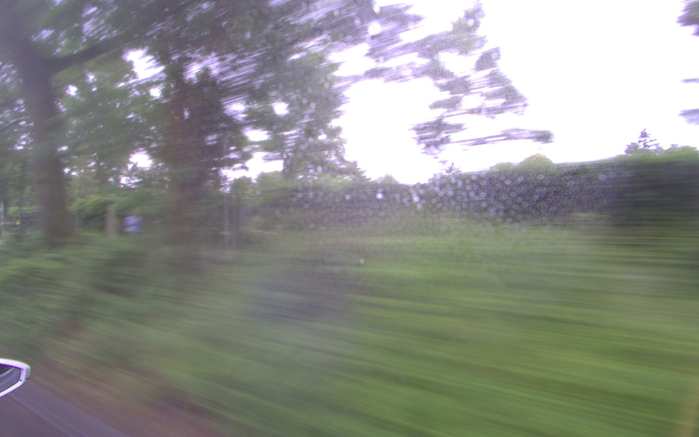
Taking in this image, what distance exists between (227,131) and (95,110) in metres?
1.59

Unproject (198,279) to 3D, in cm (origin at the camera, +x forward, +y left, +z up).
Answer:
(415, 173, -68)

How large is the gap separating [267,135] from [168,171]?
193 cm

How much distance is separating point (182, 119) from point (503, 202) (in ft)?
25.2

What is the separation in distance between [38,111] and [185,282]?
4.68m

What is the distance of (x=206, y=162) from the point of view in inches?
195

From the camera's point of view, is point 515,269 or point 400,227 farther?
point 400,227

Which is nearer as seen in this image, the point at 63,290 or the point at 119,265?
the point at 63,290

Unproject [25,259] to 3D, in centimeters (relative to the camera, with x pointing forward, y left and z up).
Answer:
(575, 514, -63)

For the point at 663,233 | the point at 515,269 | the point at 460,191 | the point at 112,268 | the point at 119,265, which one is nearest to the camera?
the point at 515,269

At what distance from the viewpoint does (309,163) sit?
17.4 meters

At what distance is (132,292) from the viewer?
176 inches

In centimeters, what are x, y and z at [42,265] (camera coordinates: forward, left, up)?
(585, 497, -73)

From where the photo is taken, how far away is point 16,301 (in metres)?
4.79

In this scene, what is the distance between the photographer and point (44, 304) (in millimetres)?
4537

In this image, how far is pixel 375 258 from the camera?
7.37 feet

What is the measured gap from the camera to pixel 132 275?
4.61 metres

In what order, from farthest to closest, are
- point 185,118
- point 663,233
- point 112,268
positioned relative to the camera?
point 663,233 → point 112,268 → point 185,118

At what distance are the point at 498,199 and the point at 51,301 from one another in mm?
9049

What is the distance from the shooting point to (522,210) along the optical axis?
9016 mm

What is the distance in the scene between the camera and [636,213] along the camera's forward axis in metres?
7.87

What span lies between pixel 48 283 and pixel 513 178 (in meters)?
9.55
